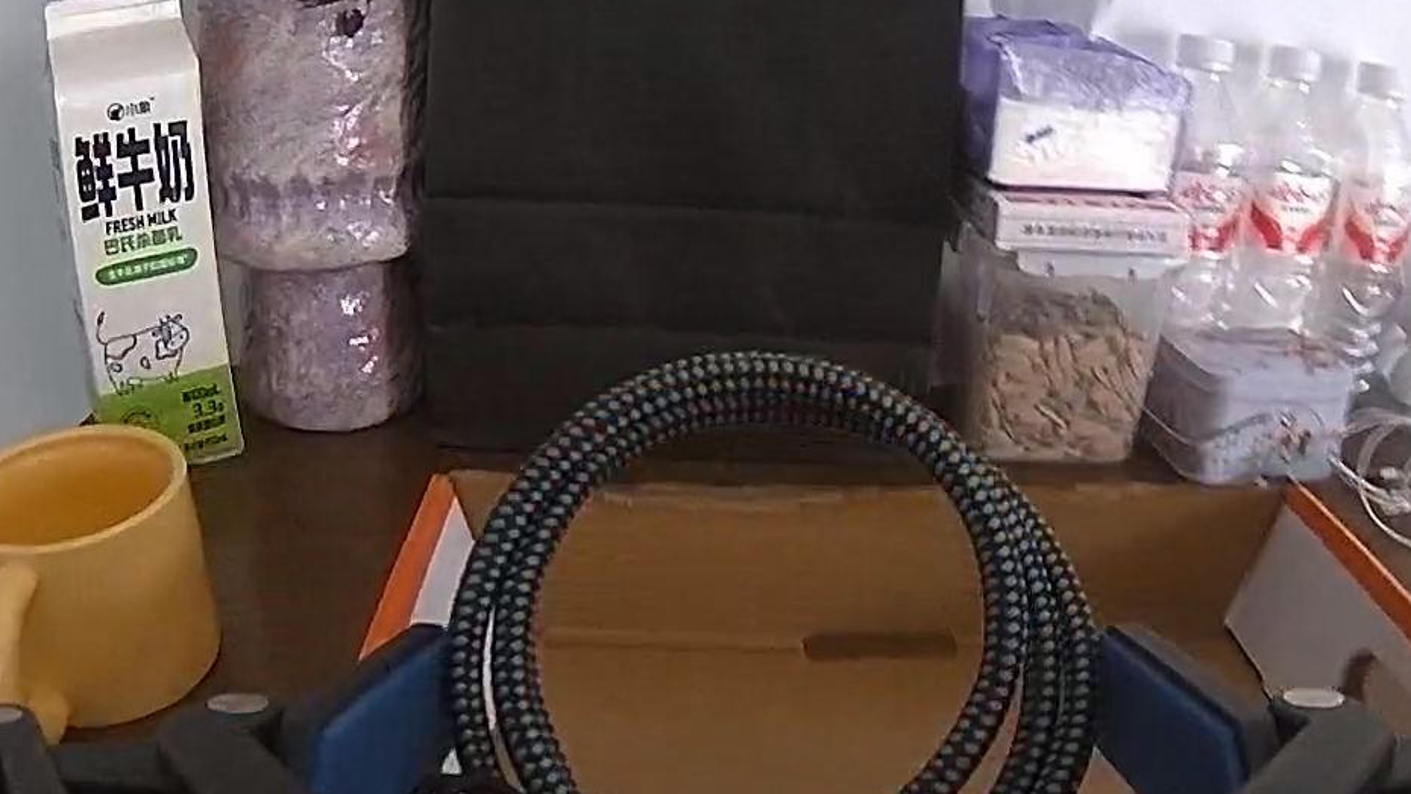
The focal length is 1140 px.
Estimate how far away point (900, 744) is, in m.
0.372
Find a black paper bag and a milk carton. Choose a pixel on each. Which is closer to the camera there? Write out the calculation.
Black paper bag: pixel (691, 134), depth ≈ 52.4 cm
Milk carton: pixel (117, 52), depth ≈ 44.2 cm
Depths: 44.2 < 52.4
Closer to the camera: milk carton
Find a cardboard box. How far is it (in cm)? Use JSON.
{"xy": [757, 662], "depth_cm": 41.0}
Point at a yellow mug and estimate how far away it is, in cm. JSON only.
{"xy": [41, 627], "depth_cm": 30.8}
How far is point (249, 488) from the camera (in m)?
0.507
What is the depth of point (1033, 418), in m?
0.575
